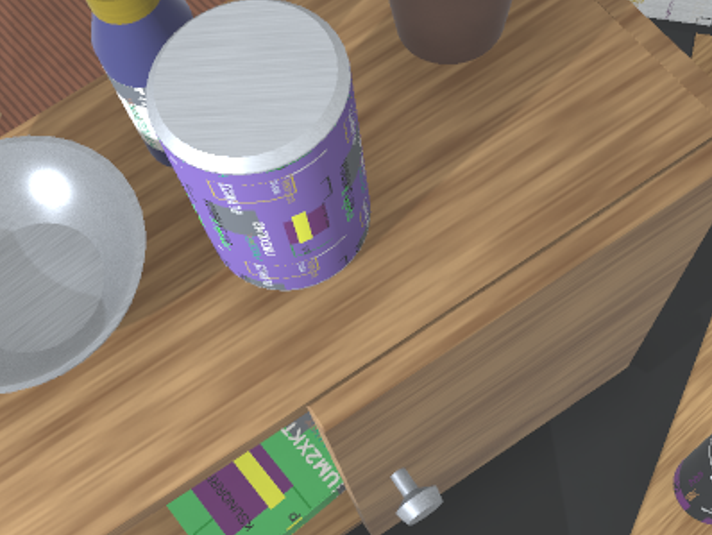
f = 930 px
Input: Can you measure the surface at (156, 188) to the bowl located at (9, 265)? In cm, please. Just the number.
Output: 7.7
Input: What's the distance to the surface at (160, 310) from the camera position? In cm, please. Just the number.
Output: 41.5
Input: In this picture, how far from the camera is the bowl located at (9, 265)? In cm, please. Just the number.
Output: 42.7
Input: What's the camera's distance to the surface at (183, 530)? In cm, please. Just the number.
Output: 67.4
Input: Which has the lower depth value, the surface at (156, 188) or the surface at (673, 306)?
Output: surface at (156, 188)
Input: Estimate how far from the lens the surface at (97, 500) is. In cm, please. Just the number.
Output: 38.1
Input: Camera distance of the surface at (496, 453)? In cm, please. Just the number.
Output: 67.8
Input: So is the surface at (8, 249) further from the camera than 20 cm, would you say? Yes or no?
Output: Yes.
